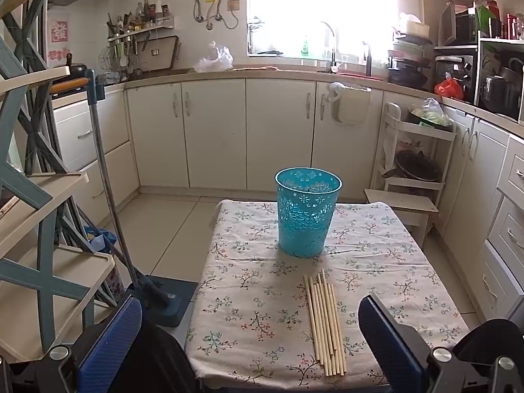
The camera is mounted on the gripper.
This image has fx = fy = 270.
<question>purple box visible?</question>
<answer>no</answer>
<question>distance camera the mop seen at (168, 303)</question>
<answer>0.909m</answer>
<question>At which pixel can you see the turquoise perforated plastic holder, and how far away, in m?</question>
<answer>(307, 211), 0.497m</answer>
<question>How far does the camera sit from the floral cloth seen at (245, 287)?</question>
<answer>0.490m</answer>
